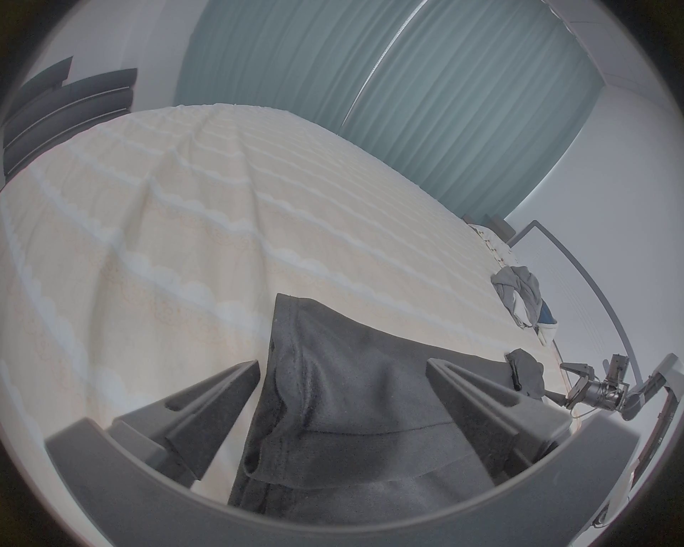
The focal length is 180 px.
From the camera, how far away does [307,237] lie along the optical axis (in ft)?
0.654

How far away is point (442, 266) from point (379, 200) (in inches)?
8.05

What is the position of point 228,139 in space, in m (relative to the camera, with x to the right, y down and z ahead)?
(-0.213, -0.254, 0.268)

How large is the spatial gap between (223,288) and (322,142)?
641 mm

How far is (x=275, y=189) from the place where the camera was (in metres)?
0.229

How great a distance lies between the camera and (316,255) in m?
0.188

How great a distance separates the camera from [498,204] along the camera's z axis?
1.386 m

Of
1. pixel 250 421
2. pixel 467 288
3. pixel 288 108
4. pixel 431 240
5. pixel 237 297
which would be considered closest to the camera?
pixel 250 421

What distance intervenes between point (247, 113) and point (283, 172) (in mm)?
482

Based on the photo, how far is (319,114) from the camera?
1116 millimetres

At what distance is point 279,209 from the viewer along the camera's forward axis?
0.673 feet

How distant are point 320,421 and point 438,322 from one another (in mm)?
195

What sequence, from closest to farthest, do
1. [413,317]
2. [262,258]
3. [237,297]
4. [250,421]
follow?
[250,421] < [237,297] < [262,258] < [413,317]

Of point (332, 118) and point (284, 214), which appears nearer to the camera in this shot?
point (284, 214)

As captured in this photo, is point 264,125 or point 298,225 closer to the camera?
point 298,225

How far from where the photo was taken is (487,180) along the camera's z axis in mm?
1254

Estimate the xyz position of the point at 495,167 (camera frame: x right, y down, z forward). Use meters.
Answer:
(1.321, -0.910, 1.160)

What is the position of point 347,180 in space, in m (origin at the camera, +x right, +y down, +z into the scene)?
(0.016, -0.213, 0.394)

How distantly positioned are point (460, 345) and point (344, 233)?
22.1 centimetres

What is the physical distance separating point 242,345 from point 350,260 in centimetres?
14.4

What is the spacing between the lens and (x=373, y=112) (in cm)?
107.2

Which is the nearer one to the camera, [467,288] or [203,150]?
[203,150]

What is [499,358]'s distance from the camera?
0.836ft
